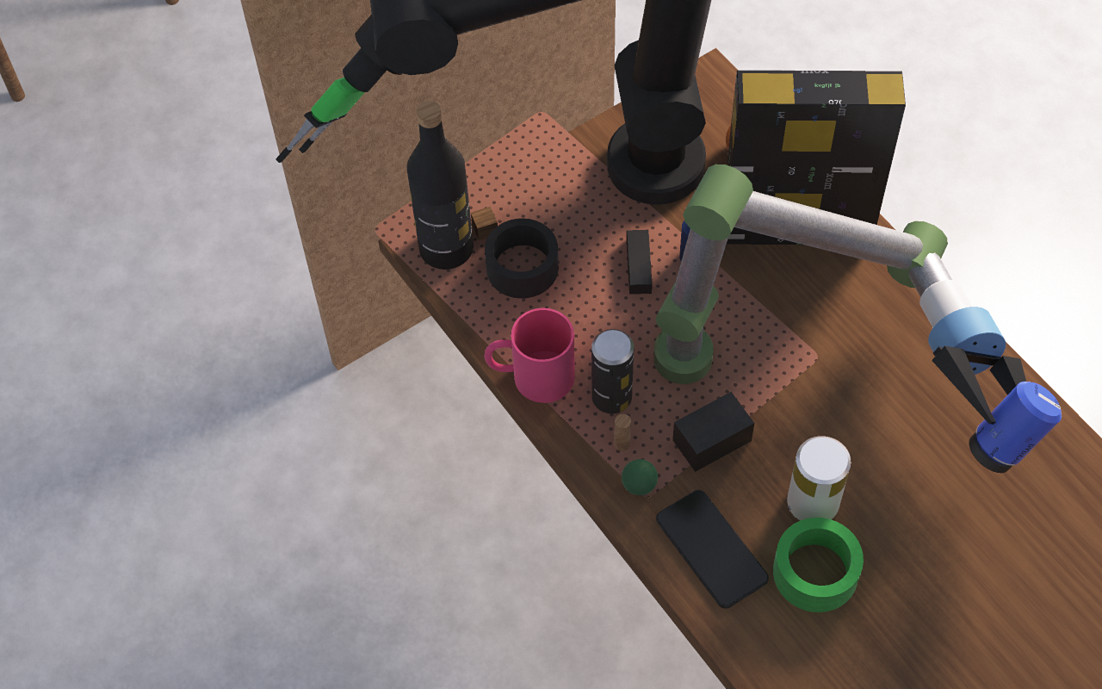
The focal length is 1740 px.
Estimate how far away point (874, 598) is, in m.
2.15
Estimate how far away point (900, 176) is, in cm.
336.9
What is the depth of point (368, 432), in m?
3.10
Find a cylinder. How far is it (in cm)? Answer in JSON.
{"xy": [622, 431], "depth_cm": 221.4}
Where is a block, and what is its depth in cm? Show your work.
Pixel: (713, 431)
Edge pixels: (679, 449), (746, 413)
Size in pixels = sqrt((746 - 679)^2 + (449 - 413)^2) = 76 px
Actual size: about 9.8 cm
Distance = focal length * actual size / size in pixels = 1740 * 9.8 / 76 = 224.4 cm
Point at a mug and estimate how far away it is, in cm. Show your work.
Pixel: (542, 344)
Edge pixels: (512, 326), (572, 386)
Size in pixels = sqrt((572 - 512)^2 + (386 - 326)^2) = 85 px
Actual size: about 11.3 cm
Distance = focal length * actual size / size in pixels = 1740 * 11.3 / 85 = 231.3 cm
